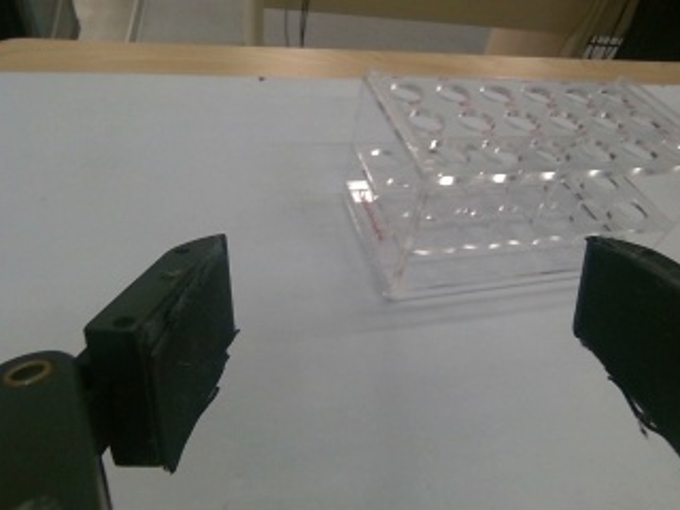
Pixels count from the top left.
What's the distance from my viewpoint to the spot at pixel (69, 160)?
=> approx. 252 millimeters
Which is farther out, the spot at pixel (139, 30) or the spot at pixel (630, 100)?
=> the spot at pixel (139, 30)
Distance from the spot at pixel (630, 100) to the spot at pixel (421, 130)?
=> approx. 134 millimeters
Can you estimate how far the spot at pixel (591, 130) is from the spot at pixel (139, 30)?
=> approx. 2171 millimeters
